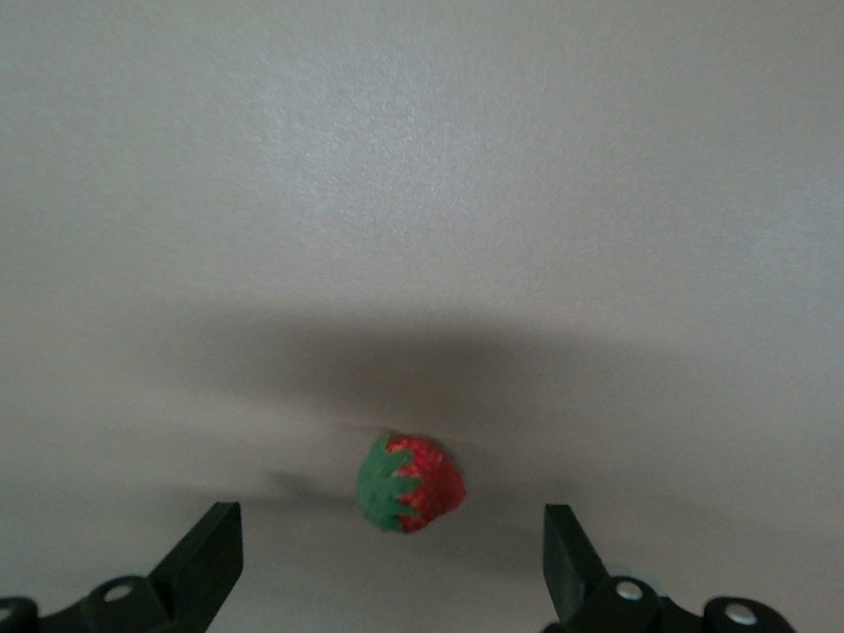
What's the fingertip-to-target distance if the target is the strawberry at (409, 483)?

Approximately 1.2 centimetres.

